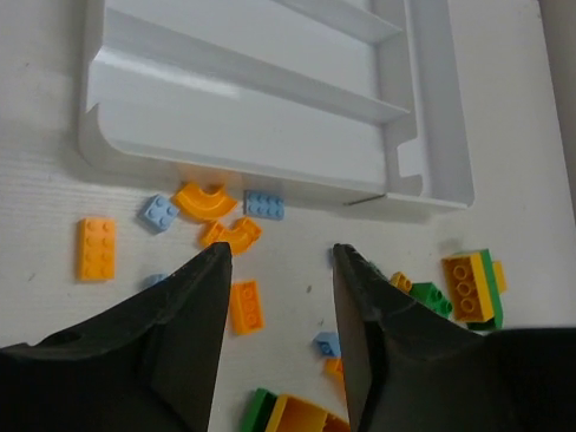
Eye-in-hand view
What lateral direction should the gripper take to approach the orange two-by-four brick at pixel (97, 231)?
Left.

To open up space between the gripper and the green brick at pixel (257, 414), which way should the gripper move sideways?
Right.

On the screen, to get to the orange two-by-four brick at pixel (97, 231), which vertical direction does the green brick at pixel (257, 414) need to take?
Up.

